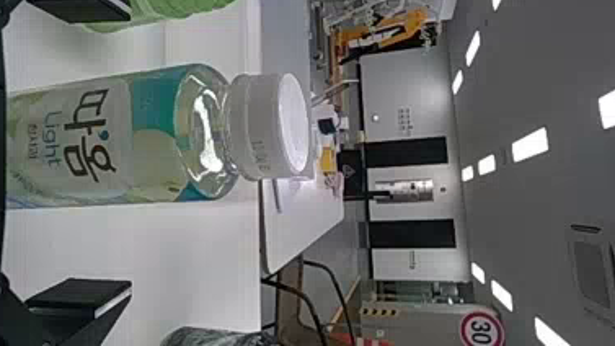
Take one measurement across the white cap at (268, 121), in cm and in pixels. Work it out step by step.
Actual size ≈ 4.0 cm
Endpoints: (266, 76), (271, 177)
Apparent size = √((271 - 266)² + (177 - 76)²) = 101 px
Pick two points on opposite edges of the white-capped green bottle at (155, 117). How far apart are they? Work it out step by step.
Actual size ≈ 4.9 cm
Endpoints: (154, 72), (159, 201)
Apparent size = √((159 - 154)² + (201 - 72)²) = 129 px
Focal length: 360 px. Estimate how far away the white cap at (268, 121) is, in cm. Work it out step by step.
Depth = focal length · actual size / apparent size = 360 · 4.0 / 101 = 14.3 cm
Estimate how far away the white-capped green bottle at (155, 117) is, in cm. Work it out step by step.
Depth = focal length · actual size / apparent size = 360 · 4.9 / 129 = 13.7 cm
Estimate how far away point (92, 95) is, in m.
0.133
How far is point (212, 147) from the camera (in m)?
0.134
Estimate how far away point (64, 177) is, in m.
0.135
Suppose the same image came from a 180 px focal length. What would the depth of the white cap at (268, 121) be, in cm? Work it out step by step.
Depth = focal length · actual size / apparent size = 180 · 4.0 / 101 = 7.1 cm
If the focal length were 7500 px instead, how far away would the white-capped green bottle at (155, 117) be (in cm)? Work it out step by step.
Depth = focal length · actual size / apparent size = 7500 · 4.9 / 129 = 284.9 cm
